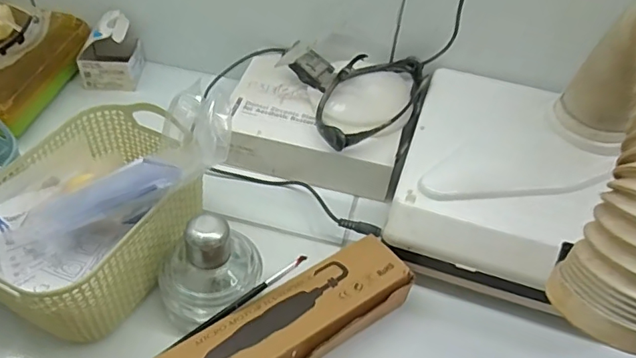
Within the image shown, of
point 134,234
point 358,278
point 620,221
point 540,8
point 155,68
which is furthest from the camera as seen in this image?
point 155,68

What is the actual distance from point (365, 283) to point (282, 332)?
7.1 cm

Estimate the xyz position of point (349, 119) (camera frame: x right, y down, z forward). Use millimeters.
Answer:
(27, -52, 460)

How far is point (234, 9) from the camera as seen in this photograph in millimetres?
920

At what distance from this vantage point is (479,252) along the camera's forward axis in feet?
1.231

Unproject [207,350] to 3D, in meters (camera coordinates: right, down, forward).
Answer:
(-0.071, 0.111, 0.320)

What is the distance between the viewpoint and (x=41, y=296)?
290 mm

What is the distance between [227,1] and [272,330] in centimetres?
72.5

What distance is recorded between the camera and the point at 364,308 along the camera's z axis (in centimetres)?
35.2

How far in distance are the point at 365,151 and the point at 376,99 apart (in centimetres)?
6.2

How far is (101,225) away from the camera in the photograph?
37.9cm

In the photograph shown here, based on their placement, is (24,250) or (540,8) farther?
(540,8)

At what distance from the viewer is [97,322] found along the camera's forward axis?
33.3 centimetres

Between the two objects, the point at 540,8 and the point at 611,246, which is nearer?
the point at 611,246

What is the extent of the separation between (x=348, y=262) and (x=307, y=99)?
179 millimetres

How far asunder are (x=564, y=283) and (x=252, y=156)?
0.943 feet

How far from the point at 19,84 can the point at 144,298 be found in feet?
0.861

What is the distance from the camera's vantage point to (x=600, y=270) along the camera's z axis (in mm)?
263

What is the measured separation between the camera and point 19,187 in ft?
1.199

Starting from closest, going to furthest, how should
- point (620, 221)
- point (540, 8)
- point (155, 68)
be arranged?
point (620, 221)
point (540, 8)
point (155, 68)

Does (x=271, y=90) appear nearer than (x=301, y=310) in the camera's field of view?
No

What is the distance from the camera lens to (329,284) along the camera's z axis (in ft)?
1.182

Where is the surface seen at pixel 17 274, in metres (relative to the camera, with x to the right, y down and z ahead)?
(-0.201, 0.064, 0.330)
